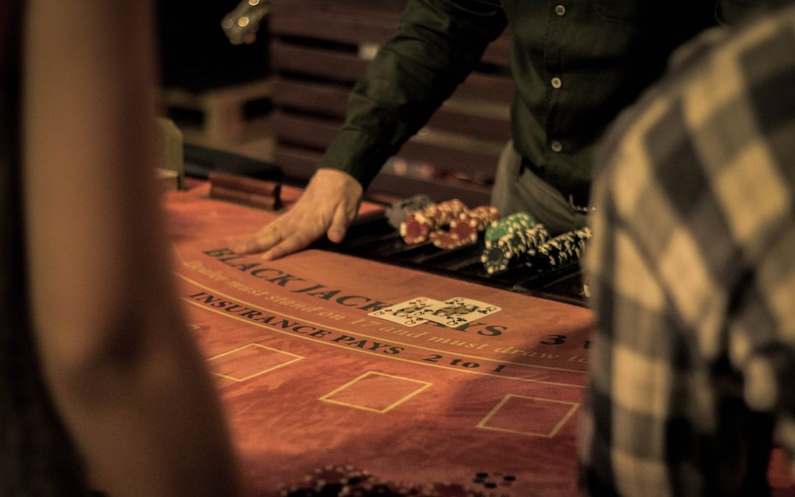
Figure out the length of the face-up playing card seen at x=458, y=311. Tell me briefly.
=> Somewhere around 0.09 m.
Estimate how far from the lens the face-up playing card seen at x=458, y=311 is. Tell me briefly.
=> It's 1.66 m away.
